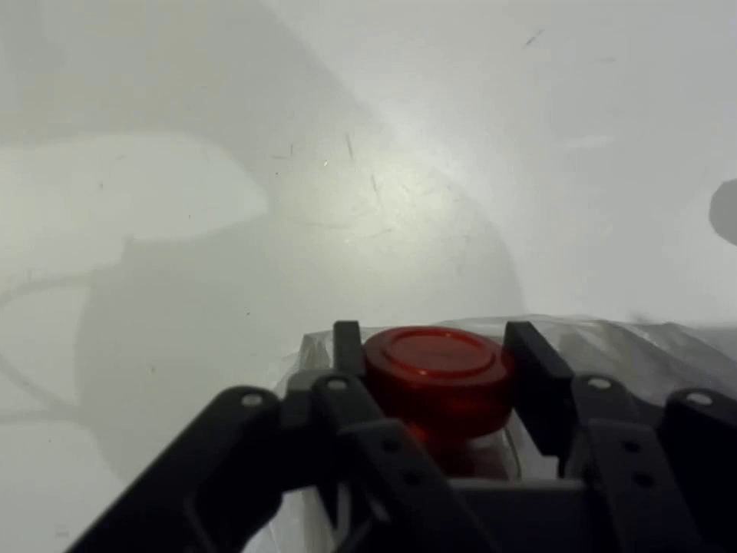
### How far is point (x=38, y=309) from me, looking through this camera (inches)?
approximately 13.9 in

### the depth at point (x=33, y=232) (inches)?
approximately 13.9 in

### Estimate how far from the lens point (x=488, y=86) is. In inches, please.
approximately 10.8 in

